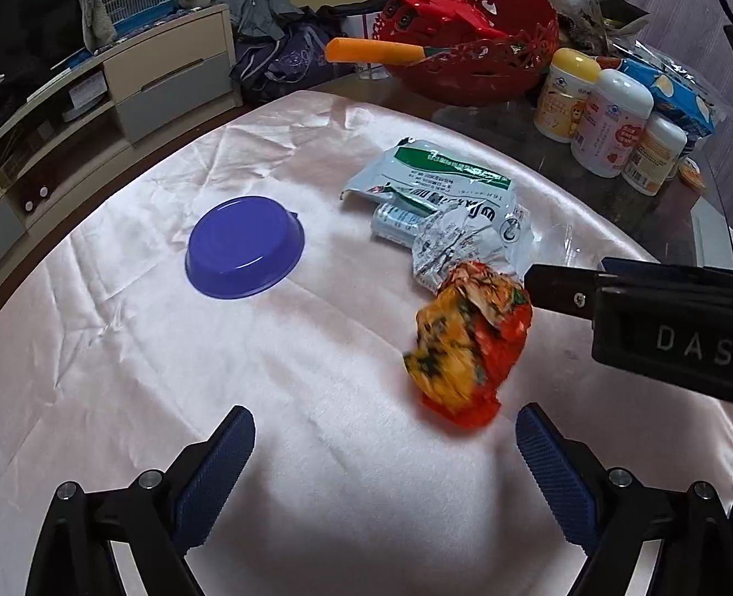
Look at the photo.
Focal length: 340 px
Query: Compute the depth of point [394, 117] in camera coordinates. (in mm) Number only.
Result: 255
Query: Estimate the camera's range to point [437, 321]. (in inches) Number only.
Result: 4.8
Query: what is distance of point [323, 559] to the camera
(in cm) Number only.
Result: 10.6
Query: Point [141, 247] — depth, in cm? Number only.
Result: 20.1
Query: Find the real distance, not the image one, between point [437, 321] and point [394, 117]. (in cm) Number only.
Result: 20.8
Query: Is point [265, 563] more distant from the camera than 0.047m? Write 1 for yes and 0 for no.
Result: 1
